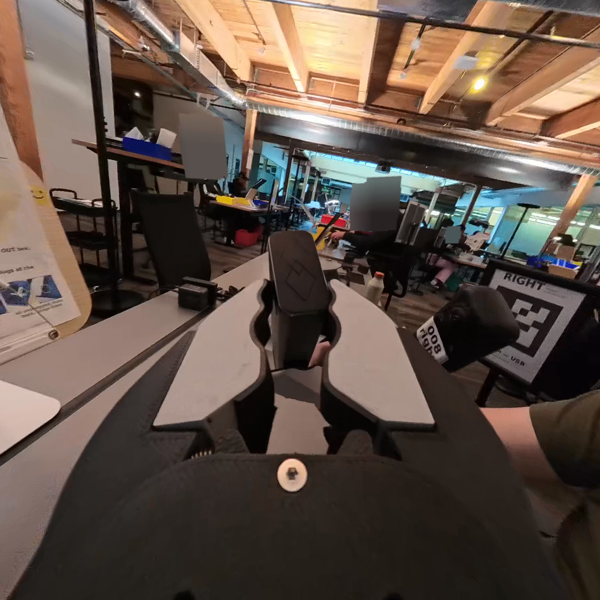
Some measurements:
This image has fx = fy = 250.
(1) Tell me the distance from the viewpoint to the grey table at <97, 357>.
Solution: It's 484 mm away.
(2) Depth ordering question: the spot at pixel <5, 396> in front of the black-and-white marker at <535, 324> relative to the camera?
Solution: yep
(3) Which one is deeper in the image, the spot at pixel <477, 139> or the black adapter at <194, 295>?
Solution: The spot at pixel <477, 139> is further.
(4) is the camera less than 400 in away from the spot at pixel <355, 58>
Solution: yep
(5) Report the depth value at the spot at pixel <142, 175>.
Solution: Roughly 2858 mm from the viewpoint.
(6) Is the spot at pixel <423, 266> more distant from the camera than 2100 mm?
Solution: yep
